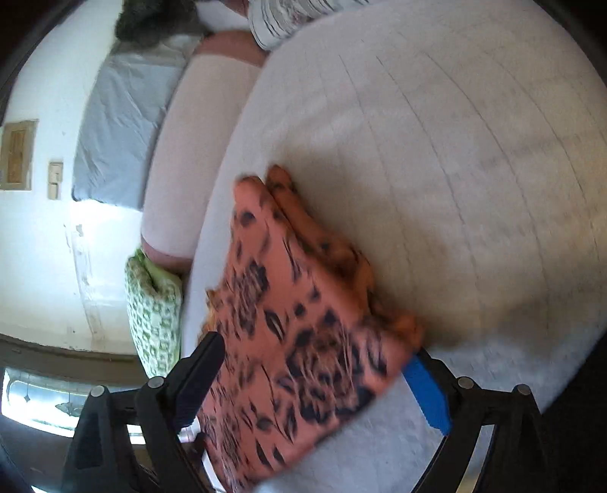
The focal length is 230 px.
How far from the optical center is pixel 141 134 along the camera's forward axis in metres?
0.538

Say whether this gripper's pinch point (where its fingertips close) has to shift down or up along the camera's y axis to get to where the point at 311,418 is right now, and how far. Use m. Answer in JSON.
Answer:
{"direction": "down", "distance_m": 0.073}

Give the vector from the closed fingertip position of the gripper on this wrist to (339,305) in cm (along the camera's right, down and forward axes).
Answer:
(1.7, -1.2, 0.2)

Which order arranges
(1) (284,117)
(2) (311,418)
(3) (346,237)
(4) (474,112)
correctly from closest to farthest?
1. (4) (474,112)
2. (2) (311,418)
3. (3) (346,237)
4. (1) (284,117)

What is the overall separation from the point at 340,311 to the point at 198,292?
1.806ft

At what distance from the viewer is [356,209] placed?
17.3 cm

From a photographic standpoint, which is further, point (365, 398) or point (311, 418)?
point (311, 418)

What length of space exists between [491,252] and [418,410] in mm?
101

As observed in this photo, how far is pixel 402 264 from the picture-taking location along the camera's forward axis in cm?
13.8

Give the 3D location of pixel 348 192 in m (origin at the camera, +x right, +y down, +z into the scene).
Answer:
(0.033, -0.056, 0.181)

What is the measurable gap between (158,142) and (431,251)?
0.772 metres

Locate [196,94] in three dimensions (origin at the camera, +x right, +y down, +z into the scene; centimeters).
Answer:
(-31.1, -47.2, 47.8)

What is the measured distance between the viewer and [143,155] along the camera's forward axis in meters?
0.584

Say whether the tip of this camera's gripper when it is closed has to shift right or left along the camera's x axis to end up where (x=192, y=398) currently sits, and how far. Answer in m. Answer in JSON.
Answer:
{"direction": "left", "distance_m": 0.045}

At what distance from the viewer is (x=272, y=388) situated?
179 mm

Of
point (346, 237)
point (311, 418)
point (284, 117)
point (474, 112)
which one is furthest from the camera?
point (284, 117)

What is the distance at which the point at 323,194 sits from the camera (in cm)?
20.6

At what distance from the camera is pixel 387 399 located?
0.425ft

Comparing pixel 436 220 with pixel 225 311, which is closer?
pixel 436 220

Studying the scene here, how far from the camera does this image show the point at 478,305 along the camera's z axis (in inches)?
3.79

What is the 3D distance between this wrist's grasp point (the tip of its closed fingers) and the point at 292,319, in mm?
43

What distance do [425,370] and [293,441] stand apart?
0.442ft

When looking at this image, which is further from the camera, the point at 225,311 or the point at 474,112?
the point at 225,311

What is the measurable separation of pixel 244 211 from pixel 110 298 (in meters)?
1.251

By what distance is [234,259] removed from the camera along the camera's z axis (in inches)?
11.02

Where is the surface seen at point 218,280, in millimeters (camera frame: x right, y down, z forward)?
(-174, 36, 438)

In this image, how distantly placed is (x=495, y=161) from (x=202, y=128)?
673 mm
